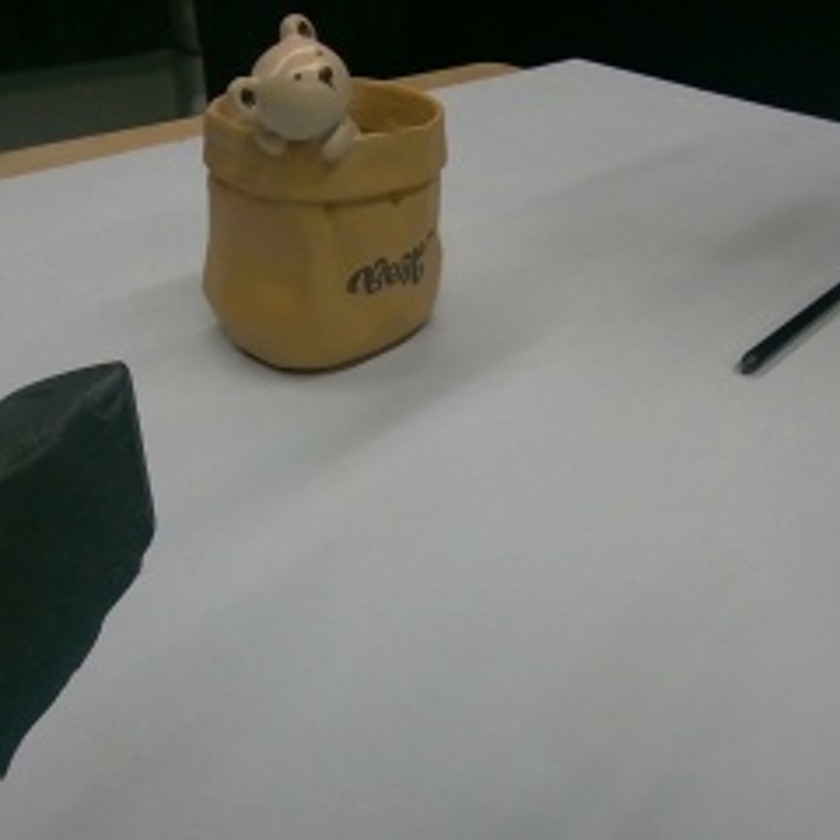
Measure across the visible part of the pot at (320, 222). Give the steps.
Actual span ≈ 7.4 cm
Opposite edges: (208, 192), (439, 192)
Span in pixels = 439 - 208 = 231 px
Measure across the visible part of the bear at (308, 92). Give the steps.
Actual span ≈ 3.1 cm
Opposite edges: (256, 135), (343, 64)
Span in pixels = √((343 - 256)² + (135 - 64)²) = 112 px
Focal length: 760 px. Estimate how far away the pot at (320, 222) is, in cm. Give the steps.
Distance = focal length · actual span / span in pixels = 760 · 7.4 / 231 = 24.3 cm
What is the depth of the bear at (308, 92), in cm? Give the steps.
Distance = focal length · actual span / span in pixels = 760 · 3.1 / 112 = 21.0 cm
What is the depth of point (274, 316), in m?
0.246
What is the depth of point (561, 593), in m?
0.190
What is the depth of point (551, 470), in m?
0.228
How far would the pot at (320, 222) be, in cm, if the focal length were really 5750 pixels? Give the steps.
Distance = focal length · actual span / span in pixels = 5750 · 7.4 / 231 = 184.2 cm
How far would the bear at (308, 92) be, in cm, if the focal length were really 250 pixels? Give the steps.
Distance = focal length · actual span / span in pixels = 250 · 3.1 / 112 = 6.9 cm
